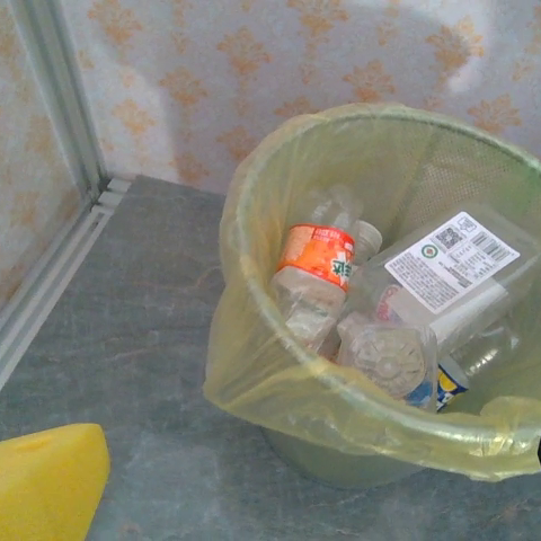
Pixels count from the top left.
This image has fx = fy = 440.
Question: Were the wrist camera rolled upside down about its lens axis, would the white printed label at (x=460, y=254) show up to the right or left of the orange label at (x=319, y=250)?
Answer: left

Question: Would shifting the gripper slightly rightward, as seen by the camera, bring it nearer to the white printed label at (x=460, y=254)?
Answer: yes

